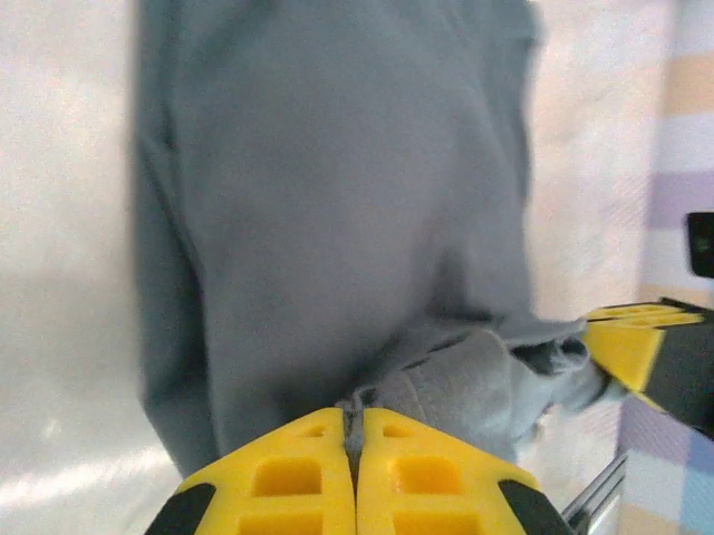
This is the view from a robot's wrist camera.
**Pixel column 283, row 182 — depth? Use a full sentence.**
Pixel column 283, row 182 sits 15.2 cm from the camera.

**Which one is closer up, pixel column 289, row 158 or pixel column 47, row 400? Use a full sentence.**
Of pixel column 47, row 400 and pixel column 289, row 158, the one nearer the lens is pixel column 47, row 400.

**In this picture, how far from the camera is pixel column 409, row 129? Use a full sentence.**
Relative to the camera, pixel column 409, row 129 sits at a depth of 19.7 cm.

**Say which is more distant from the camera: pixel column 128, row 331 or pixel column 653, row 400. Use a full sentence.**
Comparing pixel column 128, row 331 with pixel column 653, row 400, the object at greater depth is pixel column 653, row 400.

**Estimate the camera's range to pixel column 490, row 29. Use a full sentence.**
The distance from the camera to pixel column 490, row 29 is 27.2 cm.

